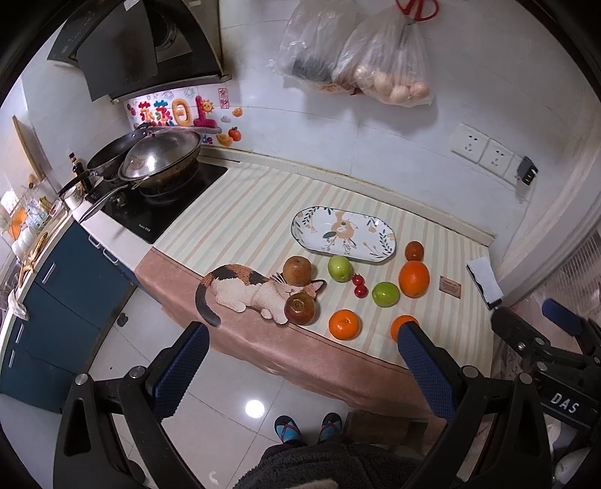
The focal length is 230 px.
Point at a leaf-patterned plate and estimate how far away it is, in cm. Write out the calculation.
Location: (322, 230)
Edges: (291, 223), (395, 243)
Apparent size = √((395 − 291)² + (243 − 223)²) = 106 px
Actual size ≈ 28.2 cm
Distance from the camera = focal length × actual size / apparent size = 230 × 28.2 / 106 = 61.2 cm
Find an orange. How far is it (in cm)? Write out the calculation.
Location: (345, 325)
Edges: (328, 324), (360, 324)
Apparent size = 360 − 328 = 32 px
Actual size ≈ 6.2 cm
Distance from the camera = focal length × actual size / apparent size = 230 × 6.2 / 32 = 44.6 cm
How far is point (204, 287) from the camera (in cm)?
51.3
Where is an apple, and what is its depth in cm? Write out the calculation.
Location: (297, 270)
Edges: (282, 268), (311, 273)
Apparent size = √((311 − 282)² + (273 − 268)²) = 29 px
Actual size ≈ 6.4 cm
Distance from the camera = focal length × actual size / apparent size = 230 × 6.4 / 29 = 50.8 cm
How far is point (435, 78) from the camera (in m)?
0.356
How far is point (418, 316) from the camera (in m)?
0.482
